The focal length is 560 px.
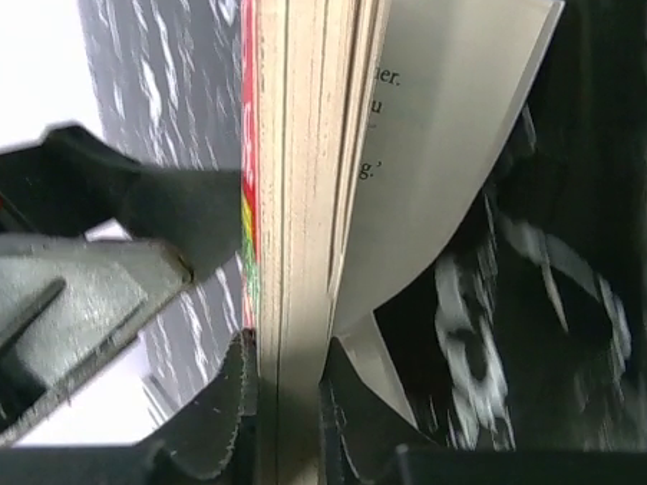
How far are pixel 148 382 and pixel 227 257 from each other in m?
0.505

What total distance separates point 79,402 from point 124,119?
393 mm

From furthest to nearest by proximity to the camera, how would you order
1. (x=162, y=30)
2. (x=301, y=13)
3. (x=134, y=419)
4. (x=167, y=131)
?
(x=134, y=419) → (x=167, y=131) → (x=162, y=30) → (x=301, y=13)

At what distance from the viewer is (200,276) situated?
25.1cm

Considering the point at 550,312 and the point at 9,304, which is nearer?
the point at 550,312

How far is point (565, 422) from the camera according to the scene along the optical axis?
13.2 cm

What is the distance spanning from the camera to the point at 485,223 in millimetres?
144

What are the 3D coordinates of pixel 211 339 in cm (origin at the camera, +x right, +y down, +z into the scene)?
(-7.9, 6.8, 38.8)

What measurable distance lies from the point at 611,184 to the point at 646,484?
3.62 inches

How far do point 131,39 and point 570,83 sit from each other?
38.0 cm

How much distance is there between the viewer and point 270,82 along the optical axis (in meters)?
0.080

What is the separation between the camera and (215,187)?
237mm

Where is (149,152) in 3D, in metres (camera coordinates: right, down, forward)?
(-0.136, -0.070, 0.438)

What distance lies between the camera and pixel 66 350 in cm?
15.5

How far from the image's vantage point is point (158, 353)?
583 millimetres

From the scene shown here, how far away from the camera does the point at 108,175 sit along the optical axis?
0.247 metres

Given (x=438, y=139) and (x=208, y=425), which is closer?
(x=208, y=425)

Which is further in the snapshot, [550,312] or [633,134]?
[550,312]

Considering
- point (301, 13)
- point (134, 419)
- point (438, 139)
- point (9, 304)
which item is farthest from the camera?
point (134, 419)

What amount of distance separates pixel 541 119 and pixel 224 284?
244mm

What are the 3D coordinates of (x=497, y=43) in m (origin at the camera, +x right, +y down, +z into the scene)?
(0.035, -0.040, 0.118)

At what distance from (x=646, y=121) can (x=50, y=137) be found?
234 millimetres

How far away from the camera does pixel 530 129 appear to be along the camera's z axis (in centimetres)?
12.7
